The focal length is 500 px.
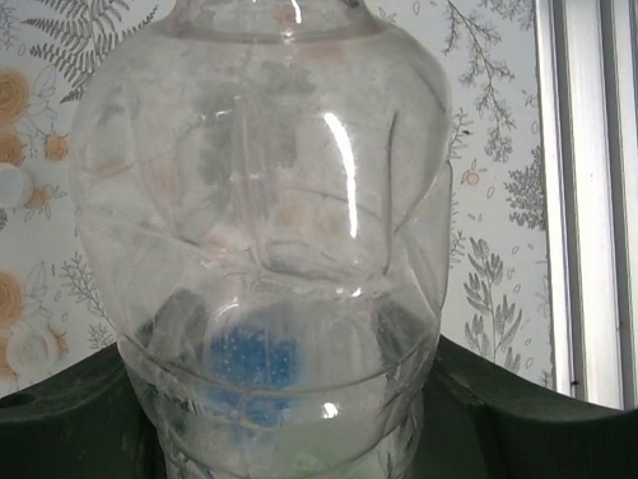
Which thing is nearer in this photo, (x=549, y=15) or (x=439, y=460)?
(x=439, y=460)

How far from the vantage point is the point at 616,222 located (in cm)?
32.9

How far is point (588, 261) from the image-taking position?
1.078 ft

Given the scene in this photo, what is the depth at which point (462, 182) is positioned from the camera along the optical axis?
1.091 feet

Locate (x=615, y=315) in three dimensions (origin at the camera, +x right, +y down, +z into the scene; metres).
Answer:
(0.188, 0.048, 0.327)

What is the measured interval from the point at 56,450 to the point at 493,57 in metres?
0.34

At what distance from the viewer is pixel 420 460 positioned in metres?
0.10

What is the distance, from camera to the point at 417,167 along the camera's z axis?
0.32 m

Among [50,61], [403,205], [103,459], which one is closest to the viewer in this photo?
[103,459]

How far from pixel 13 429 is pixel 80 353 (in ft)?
1.06

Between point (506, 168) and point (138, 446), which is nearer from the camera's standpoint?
point (138, 446)

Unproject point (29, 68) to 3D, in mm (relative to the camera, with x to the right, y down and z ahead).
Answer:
(-209, -124, 346)

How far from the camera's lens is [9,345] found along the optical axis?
0.34 m

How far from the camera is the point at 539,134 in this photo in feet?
1.09

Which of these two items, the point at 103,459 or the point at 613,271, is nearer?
the point at 103,459

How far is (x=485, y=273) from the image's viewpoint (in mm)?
330

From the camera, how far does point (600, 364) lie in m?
0.33

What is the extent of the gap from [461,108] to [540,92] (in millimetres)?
51

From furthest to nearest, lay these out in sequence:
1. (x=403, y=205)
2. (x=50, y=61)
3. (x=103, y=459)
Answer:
1. (x=50, y=61)
2. (x=403, y=205)
3. (x=103, y=459)

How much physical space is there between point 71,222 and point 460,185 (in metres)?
0.27

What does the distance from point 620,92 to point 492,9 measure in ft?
0.32

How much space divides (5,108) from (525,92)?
0.36m

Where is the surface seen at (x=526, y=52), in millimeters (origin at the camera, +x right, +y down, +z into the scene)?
(135, -122, 335)
